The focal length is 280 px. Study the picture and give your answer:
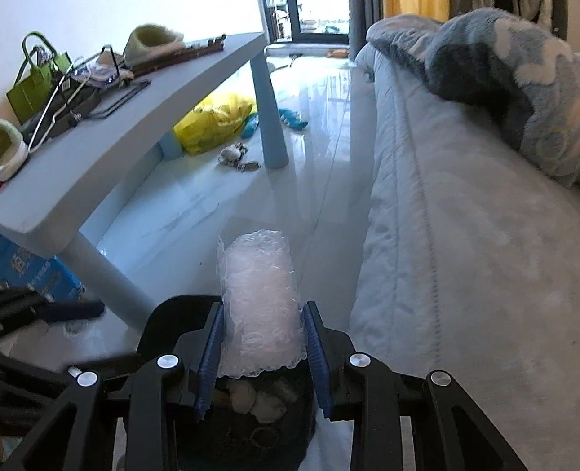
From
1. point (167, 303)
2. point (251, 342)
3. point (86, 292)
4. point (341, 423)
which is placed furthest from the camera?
point (86, 292)

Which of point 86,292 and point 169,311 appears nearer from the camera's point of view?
point 169,311

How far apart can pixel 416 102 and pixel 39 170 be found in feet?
1.819

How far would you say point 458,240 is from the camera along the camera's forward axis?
0.544ft

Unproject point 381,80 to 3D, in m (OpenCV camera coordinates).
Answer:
(0.280, -0.456, 0.693)

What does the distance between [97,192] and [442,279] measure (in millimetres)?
344

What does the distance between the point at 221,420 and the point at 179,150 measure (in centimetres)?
97.5

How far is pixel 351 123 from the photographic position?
107.1cm

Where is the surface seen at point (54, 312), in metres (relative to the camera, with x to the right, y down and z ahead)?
(-0.174, 0.058, 0.144)

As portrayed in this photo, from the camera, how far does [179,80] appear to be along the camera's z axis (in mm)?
383

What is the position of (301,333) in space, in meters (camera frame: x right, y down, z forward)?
(0.005, 0.039, 0.106)

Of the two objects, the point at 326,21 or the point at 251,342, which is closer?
the point at 251,342

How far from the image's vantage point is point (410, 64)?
357mm

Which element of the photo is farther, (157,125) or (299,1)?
(299,1)

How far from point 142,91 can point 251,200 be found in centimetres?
49.4

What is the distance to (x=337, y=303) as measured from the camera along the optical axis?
606 mm

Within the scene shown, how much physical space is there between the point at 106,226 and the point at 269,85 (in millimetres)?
725

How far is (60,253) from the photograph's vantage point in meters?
0.237

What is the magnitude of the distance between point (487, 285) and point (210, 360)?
0.519ft

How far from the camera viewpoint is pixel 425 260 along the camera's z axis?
0.173 m

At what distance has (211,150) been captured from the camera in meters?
1.029

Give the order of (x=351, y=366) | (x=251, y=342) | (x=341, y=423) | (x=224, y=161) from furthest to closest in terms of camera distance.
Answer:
(x=224, y=161) > (x=341, y=423) > (x=251, y=342) > (x=351, y=366)

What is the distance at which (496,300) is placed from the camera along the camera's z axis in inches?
5.05
